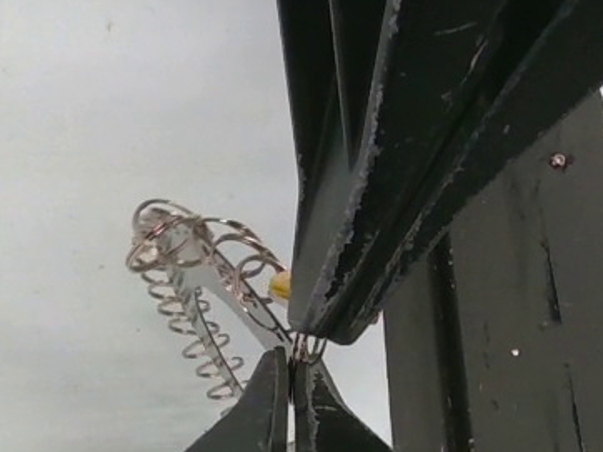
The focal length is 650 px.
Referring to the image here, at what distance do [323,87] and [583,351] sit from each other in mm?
298

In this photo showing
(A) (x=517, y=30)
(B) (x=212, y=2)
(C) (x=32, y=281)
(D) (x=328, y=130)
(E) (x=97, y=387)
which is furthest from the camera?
(B) (x=212, y=2)

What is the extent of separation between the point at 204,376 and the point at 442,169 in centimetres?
25.9

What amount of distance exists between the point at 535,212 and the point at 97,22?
0.300m

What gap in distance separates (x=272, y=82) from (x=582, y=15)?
0.347m

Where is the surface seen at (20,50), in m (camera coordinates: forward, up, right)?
(0.413, 0.108, -0.174)

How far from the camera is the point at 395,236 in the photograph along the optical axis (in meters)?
0.109

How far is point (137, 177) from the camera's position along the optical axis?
383mm

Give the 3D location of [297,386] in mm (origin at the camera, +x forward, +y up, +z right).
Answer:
(121, -30, -1)

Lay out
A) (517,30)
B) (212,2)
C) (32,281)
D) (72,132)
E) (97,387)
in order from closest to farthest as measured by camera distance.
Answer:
(517,30)
(97,387)
(32,281)
(72,132)
(212,2)

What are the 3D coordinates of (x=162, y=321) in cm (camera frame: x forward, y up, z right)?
(34.7, -5.1, -7.5)

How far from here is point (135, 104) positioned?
15.91 inches

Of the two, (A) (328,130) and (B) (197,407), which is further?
(B) (197,407)

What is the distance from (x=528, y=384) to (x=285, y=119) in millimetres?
212

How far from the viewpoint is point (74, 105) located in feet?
1.311

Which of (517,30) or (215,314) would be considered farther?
(215,314)

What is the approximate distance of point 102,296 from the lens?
35.0 cm

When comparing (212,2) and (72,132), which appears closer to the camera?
(72,132)

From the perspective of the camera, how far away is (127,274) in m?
0.357

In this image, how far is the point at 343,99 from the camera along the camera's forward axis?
4.18 inches

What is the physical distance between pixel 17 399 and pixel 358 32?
29.0 cm

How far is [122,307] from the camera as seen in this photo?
348 mm

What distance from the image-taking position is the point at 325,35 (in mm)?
129
